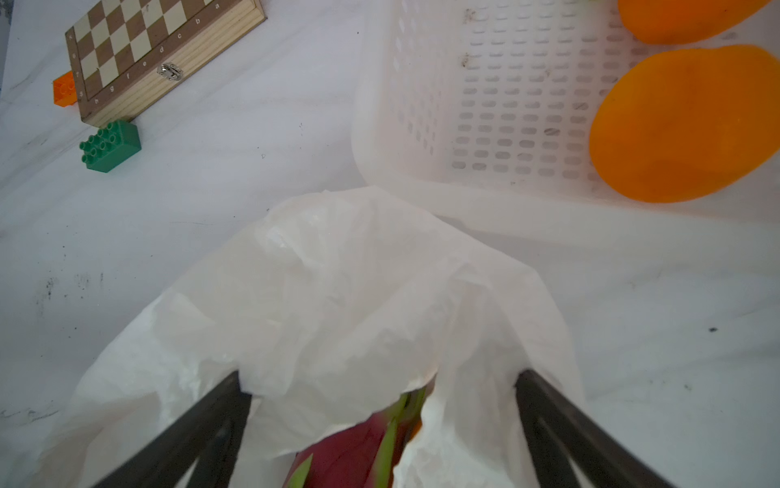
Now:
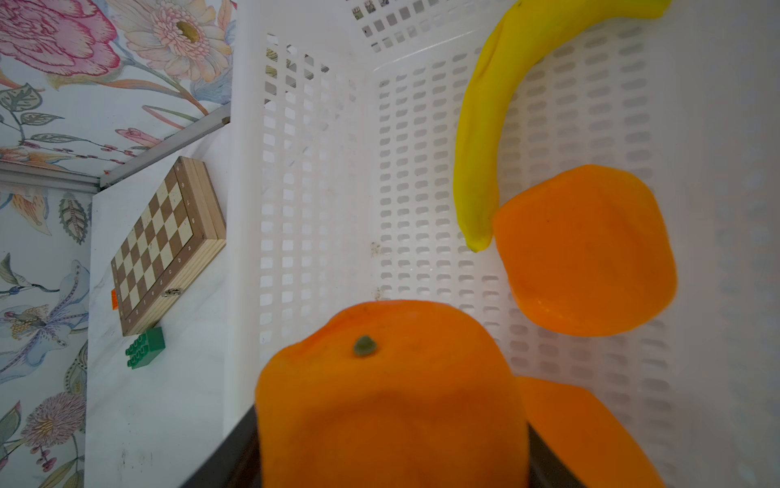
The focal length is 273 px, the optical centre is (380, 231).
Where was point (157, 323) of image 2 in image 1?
[133, 120]
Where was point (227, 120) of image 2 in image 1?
out of view
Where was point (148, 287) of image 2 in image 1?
[136, 57]
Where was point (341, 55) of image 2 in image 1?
out of view
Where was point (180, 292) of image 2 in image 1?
[181, 77]
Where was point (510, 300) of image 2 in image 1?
[605, 59]
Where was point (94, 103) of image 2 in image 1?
out of view
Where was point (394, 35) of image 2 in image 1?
out of view
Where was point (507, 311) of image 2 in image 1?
[601, 68]
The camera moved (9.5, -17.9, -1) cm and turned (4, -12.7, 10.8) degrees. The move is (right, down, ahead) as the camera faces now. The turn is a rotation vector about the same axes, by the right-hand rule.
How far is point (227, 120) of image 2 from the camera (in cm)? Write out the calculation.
Match in image 1: out of view, so can't triangulate
Depth ~ 36.9 cm
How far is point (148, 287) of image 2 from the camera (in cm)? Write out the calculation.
Match in image 1: (136, 57)
Lens distortion: small, but non-square pixels can throw off triangulation
Depth ~ 36.9 cm
